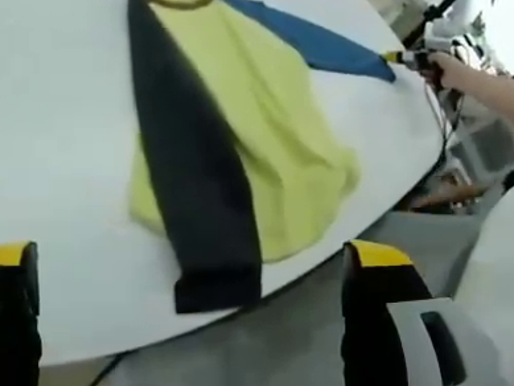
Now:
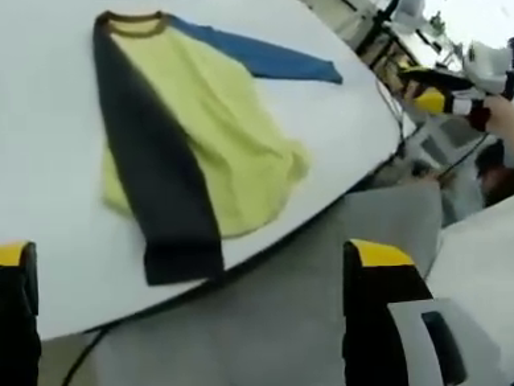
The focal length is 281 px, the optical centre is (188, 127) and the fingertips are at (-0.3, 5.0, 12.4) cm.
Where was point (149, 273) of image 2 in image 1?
[178, 301]
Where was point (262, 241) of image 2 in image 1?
[302, 265]
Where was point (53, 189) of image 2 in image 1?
[72, 193]
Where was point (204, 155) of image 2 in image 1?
[251, 161]
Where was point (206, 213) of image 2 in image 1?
[249, 234]
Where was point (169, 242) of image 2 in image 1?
[207, 269]
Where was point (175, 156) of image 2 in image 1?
[217, 161]
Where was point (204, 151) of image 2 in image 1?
[251, 156]
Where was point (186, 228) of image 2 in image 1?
[227, 251]
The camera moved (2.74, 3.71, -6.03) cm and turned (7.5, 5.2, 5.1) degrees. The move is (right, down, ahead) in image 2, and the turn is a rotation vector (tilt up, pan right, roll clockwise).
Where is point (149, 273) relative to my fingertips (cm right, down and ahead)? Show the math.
Same point in image 1: (178, 301)
Lens distortion: too large to triangulate
Depth by eye ≈ 26.0 cm
Right of the camera ≈ -4.0 cm
Down from the camera ≈ 15.0 cm
Offset = (right, down, depth) - fingertips = (-4.0, 15.0, 26.0) - (-0.3, 5.0, 12.4) = (-3.7, 10.0, 13.6) cm
Between the fingers? no
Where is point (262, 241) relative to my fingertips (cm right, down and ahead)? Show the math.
Same point in image 1: (302, 265)
Lens distortion: too large to triangulate
Depth by eye ≈ 31.7 cm
Right of the camera ≈ 9.1 cm
Down from the camera ≈ 13.9 cm
Offset = (right, down, depth) - fingertips = (9.1, 13.9, 31.7) - (-0.3, 5.0, 12.4) = (9.4, 8.9, 19.3) cm
Between the fingers? no
